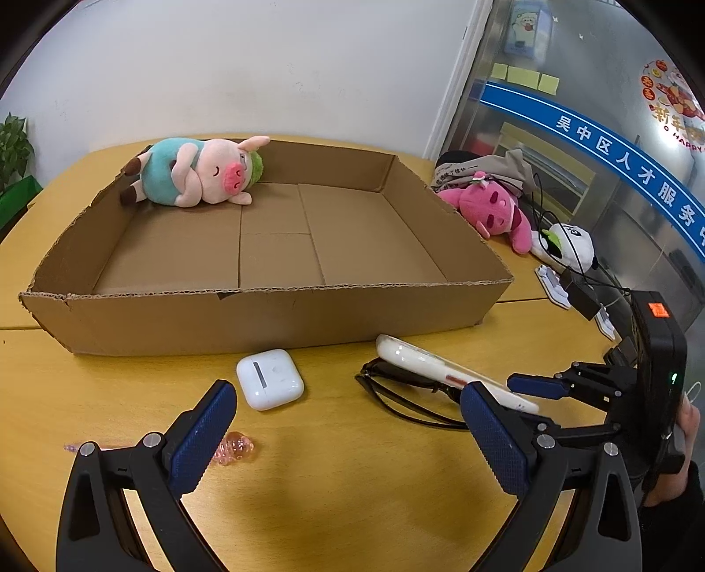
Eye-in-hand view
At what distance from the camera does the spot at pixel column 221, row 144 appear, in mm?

Around 281 mm

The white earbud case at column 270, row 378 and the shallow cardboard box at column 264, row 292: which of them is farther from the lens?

The white earbud case

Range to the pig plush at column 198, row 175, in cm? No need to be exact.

Around 28 cm

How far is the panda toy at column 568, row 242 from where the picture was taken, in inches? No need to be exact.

Around 19 in

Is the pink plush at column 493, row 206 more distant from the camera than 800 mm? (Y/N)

N

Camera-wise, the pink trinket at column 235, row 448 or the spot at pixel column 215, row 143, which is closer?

The pink trinket at column 235, row 448

